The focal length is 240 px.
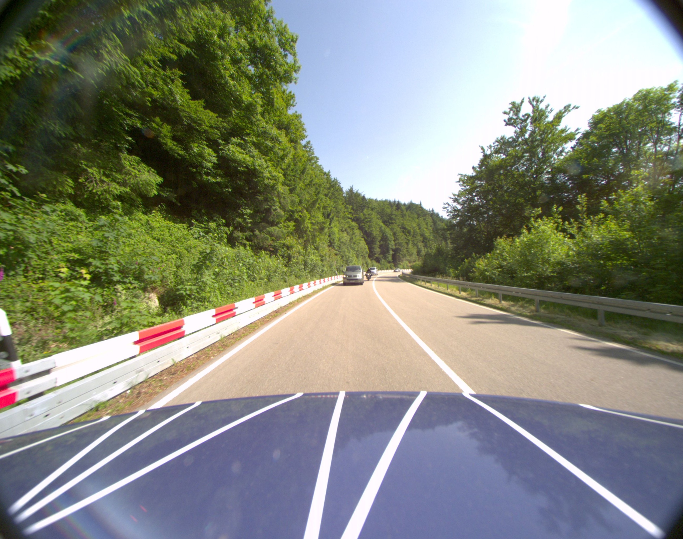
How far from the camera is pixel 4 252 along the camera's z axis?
15.8 feet

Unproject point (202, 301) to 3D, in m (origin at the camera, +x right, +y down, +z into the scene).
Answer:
(-4.43, 0.93, 7.56)

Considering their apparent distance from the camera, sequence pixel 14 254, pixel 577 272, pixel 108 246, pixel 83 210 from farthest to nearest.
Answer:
pixel 577 272 > pixel 83 210 > pixel 108 246 > pixel 14 254

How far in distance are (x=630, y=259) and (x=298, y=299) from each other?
43.4ft

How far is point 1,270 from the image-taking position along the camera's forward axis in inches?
180

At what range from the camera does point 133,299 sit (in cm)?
571

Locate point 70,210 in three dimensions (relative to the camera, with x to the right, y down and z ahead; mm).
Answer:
(-8035, -1827, 7083)

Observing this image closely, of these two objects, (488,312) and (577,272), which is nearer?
(488,312)

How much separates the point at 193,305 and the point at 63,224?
380 centimetres

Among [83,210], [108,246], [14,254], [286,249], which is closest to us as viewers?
[14,254]

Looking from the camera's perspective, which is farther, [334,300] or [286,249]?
[286,249]

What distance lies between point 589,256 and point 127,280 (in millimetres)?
14819

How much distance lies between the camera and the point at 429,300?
12.3 meters

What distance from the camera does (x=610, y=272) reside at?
8.85m

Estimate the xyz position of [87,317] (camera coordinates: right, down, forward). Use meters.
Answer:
(-5.55, 0.99, 5.21)

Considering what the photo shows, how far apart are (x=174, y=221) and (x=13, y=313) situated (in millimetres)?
8439

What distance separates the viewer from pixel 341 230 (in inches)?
2429

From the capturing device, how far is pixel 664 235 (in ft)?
25.3

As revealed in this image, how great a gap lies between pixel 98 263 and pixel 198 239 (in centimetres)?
666

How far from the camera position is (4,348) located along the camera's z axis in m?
3.88

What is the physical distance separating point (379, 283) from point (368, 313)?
653 inches

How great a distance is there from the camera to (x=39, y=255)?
533 cm

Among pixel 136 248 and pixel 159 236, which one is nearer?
pixel 136 248
